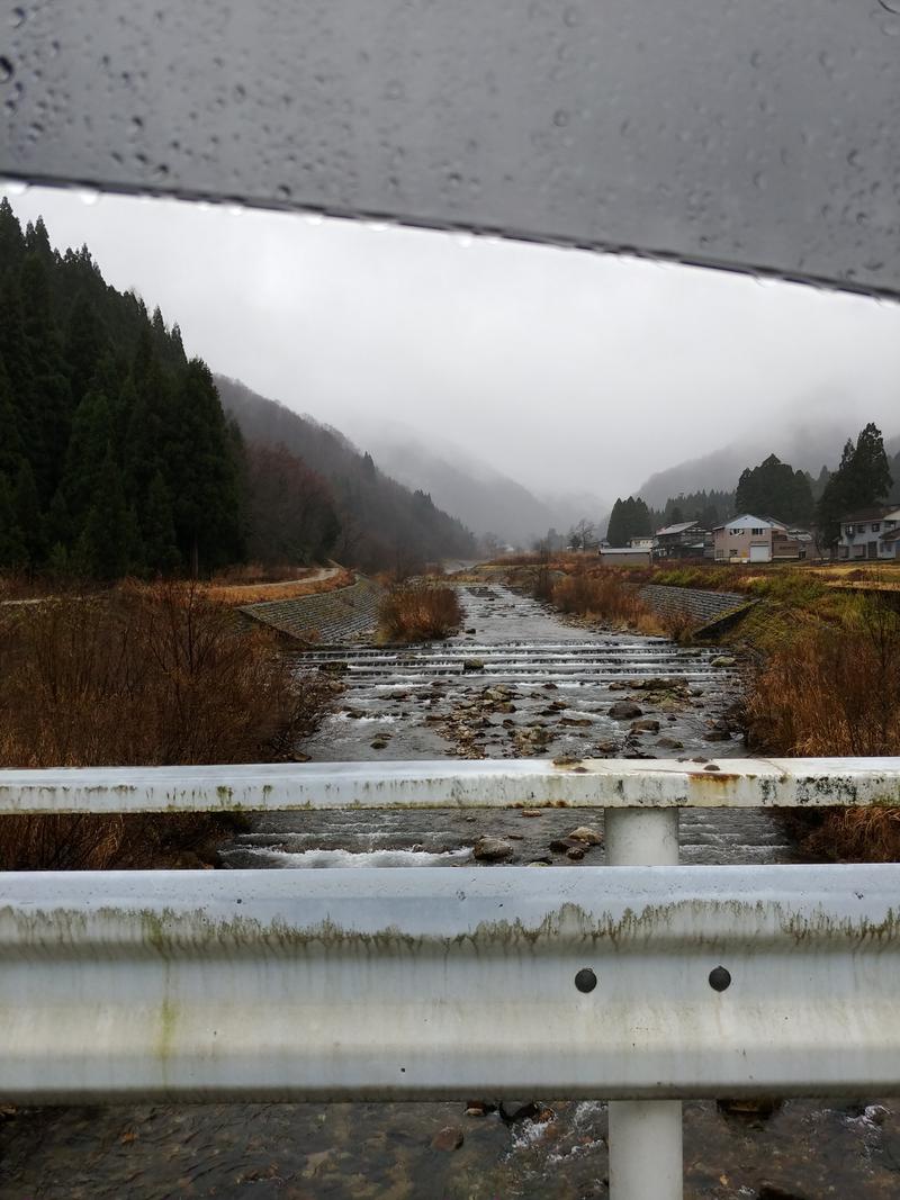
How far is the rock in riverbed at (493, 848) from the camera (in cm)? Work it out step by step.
Edges: (472, 849), (513, 852)
Real size ≈ 33.0 cm
Size in pixels = sqrt((513 - 472)^2 + (852 - 849)^2) = 41 px
Focal length ≈ 800 px
Distance from the camera = focal length * real size / size in pixels = 800 * 33.0 / 41 = 643.9 cm
